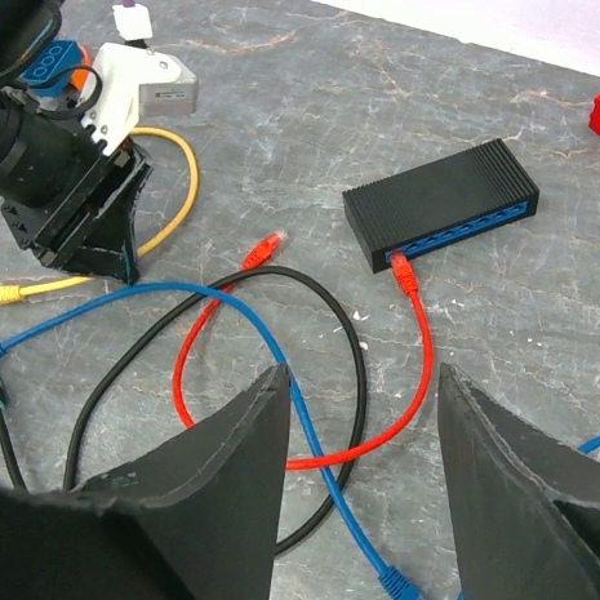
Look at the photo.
Ignoring left-right and up-down, how far ahead of the fingers along the tool axis is the yellow plug at (4, 293)? Reply in plain English.
Looking down the gripper's axis, the fingertips are behind the yellow plug at (4, 293) by 0.211 m.
The gripper must shift which way to line up with the yellow plug at (4, 293), left or right? Reply in plain English.
Measured against the claw, the yellow plug at (4, 293) lies left.
